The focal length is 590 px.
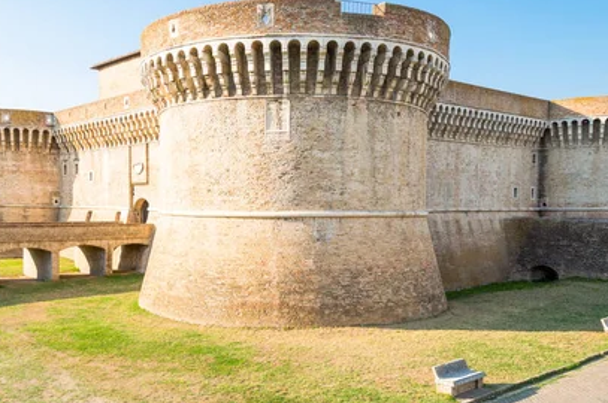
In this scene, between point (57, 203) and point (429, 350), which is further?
point (57, 203)

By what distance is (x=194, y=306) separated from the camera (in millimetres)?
18778

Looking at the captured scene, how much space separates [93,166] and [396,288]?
23.3 meters

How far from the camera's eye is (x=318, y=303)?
1826cm

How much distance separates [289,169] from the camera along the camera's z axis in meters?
18.8

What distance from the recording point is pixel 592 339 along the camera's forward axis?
17.9 meters

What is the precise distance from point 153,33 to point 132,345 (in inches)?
418

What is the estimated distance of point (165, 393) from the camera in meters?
12.3

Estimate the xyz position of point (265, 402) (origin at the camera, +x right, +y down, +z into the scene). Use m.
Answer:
(-0.79, 4.08, 11.91)

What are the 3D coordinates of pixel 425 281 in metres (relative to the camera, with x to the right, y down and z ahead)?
(4.11, 2.74, 20.57)

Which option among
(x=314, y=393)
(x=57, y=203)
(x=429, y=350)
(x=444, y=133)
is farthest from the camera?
(x=57, y=203)

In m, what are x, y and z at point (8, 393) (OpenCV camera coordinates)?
(-6.22, 4.04, 11.93)

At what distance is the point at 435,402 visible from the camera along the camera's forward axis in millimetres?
12137

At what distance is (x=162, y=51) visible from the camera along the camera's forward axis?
64.6 ft

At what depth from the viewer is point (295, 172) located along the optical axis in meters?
18.8

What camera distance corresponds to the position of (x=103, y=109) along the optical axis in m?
33.4

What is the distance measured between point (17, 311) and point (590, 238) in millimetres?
27780

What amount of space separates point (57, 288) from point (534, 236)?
24856 mm

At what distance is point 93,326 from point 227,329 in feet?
14.0

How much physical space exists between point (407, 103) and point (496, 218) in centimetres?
1447

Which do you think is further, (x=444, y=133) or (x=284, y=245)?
(x=444, y=133)

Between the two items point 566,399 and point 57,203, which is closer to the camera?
point 566,399

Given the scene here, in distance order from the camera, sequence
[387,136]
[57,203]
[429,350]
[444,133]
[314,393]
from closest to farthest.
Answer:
[314,393] → [429,350] → [387,136] → [444,133] → [57,203]
